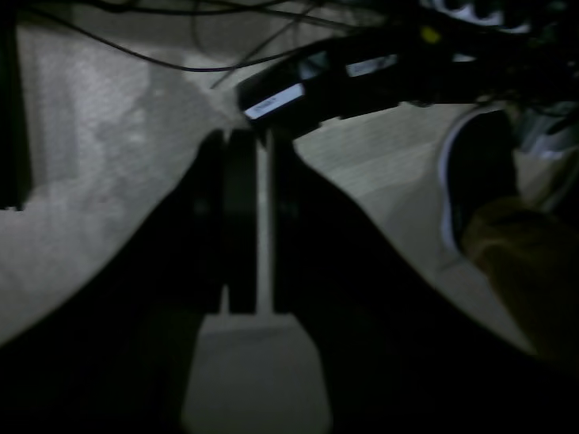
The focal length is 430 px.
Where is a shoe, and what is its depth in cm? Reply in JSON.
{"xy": [477, 173], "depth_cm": 68.0}
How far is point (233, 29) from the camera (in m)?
0.551
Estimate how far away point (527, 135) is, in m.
0.671
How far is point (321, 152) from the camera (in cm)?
63.0
